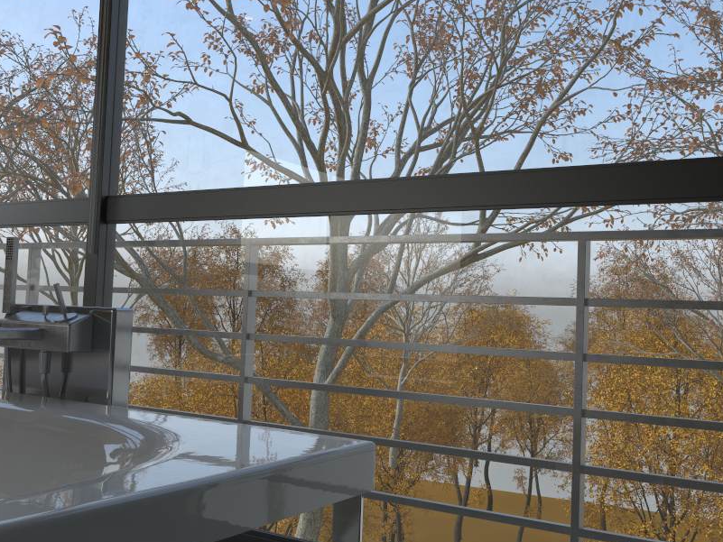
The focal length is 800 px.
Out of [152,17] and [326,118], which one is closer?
[152,17]

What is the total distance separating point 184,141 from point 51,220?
1424 millimetres

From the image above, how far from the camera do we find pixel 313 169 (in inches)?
149

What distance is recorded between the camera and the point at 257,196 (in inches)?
91.6

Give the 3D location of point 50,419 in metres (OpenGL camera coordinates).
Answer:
(-0.62, -0.30, -1.60)

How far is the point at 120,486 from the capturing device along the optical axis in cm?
97

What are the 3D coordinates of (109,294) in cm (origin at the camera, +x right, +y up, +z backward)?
(-176, -16, -560)

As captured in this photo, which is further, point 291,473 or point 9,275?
point 9,275

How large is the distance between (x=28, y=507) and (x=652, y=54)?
331 cm

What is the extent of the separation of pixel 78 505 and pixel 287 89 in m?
3.31

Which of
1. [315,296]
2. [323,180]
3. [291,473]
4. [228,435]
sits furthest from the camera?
[323,180]

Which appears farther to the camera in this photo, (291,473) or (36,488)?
(36,488)

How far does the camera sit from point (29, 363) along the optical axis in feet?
6.48

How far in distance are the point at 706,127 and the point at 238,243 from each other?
122 inches

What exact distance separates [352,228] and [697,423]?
2.57m

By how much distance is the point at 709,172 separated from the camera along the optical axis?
168 cm

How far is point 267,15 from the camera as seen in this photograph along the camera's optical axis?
403 cm

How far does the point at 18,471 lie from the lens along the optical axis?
61.6 inches

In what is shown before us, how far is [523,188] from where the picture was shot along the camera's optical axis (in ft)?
6.21

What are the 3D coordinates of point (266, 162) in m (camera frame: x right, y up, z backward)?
(-1.46, 1.67, -12.36)

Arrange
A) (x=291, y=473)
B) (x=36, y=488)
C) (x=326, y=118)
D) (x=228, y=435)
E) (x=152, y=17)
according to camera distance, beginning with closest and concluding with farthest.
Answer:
(x=291, y=473)
(x=228, y=435)
(x=36, y=488)
(x=152, y=17)
(x=326, y=118)

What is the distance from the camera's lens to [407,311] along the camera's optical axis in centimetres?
4234

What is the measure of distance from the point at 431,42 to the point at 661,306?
12.9m
